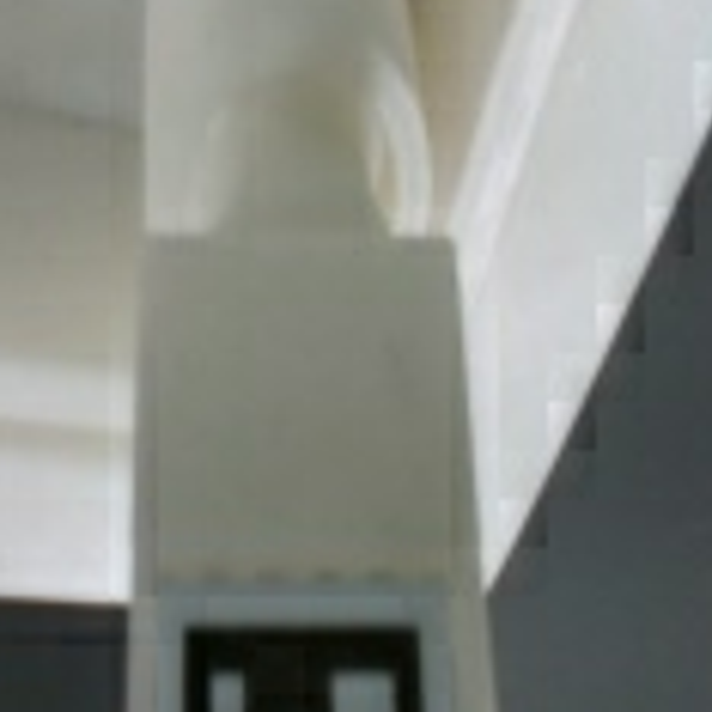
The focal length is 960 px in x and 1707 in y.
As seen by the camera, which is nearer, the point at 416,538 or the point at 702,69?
the point at 416,538

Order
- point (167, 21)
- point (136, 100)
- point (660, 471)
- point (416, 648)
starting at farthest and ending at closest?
1. point (660, 471)
2. point (136, 100)
3. point (167, 21)
4. point (416, 648)

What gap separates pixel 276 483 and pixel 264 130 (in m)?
0.024

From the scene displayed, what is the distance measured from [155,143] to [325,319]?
29 millimetres

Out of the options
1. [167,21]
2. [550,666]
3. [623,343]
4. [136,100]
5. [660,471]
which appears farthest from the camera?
[550,666]

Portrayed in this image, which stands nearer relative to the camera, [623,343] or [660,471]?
[623,343]

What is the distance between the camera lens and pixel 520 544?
20.6 centimetres

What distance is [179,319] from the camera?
0.088 metres

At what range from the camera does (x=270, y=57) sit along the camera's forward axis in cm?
10.1

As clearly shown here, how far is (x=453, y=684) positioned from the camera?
0.083 meters

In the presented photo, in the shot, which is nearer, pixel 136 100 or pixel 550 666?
pixel 136 100

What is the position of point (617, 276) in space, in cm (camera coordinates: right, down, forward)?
(3.3, -0.6, 12.6)

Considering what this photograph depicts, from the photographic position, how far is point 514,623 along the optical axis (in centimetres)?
22.1

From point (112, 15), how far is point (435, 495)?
0.065 meters

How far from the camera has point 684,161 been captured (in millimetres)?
118

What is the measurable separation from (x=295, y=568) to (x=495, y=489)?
66 mm

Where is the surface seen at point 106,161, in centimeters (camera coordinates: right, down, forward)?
(-3.5, -1.6, 13.3)

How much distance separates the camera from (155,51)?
0.368 ft

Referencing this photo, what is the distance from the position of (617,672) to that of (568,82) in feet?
0.483

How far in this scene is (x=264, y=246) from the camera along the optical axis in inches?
3.60

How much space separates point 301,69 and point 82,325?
0.128 ft

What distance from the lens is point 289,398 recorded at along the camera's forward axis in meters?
0.088

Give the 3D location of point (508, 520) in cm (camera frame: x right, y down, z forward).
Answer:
(2.3, 1.4, 14.8)
